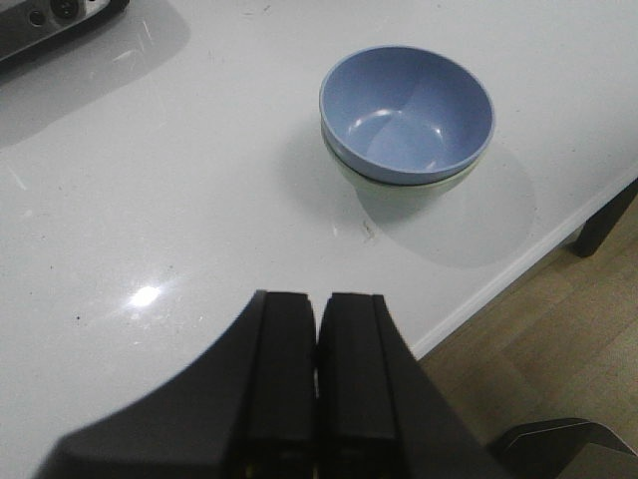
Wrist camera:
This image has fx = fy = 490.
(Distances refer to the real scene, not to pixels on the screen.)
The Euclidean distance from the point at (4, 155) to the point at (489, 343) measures 1009 mm.
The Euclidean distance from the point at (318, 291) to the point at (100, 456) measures 316 mm.
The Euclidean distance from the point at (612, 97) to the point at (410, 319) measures 289 mm.
